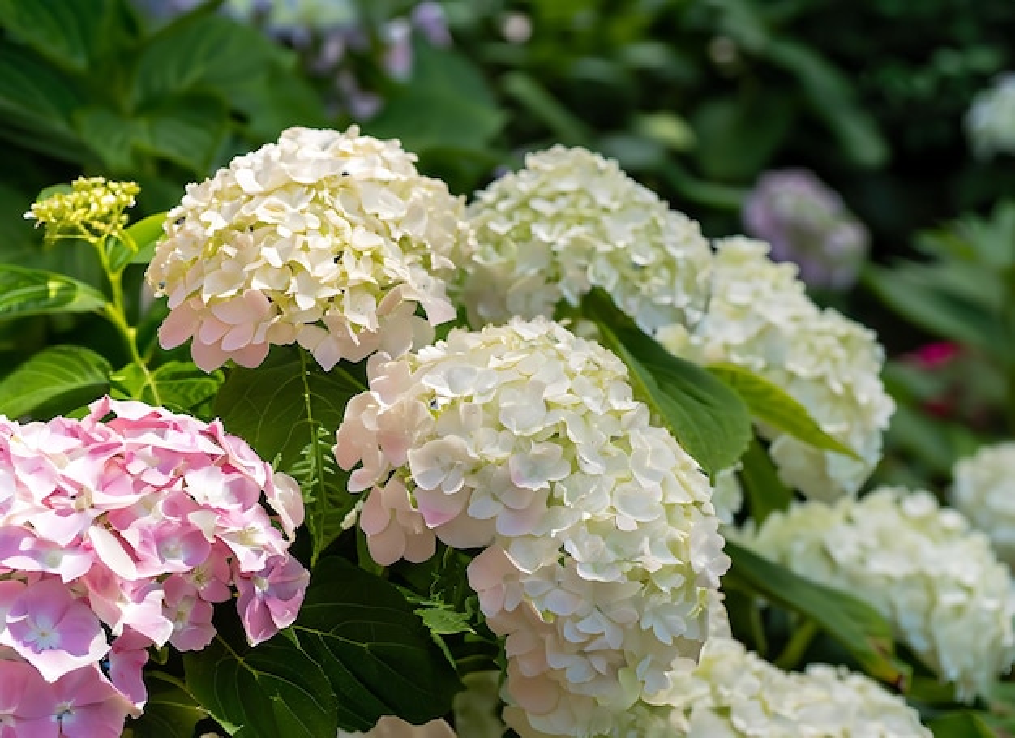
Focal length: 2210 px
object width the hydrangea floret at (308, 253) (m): 0.15
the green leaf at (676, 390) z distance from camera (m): 1.19
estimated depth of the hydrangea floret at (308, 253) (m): 1.04
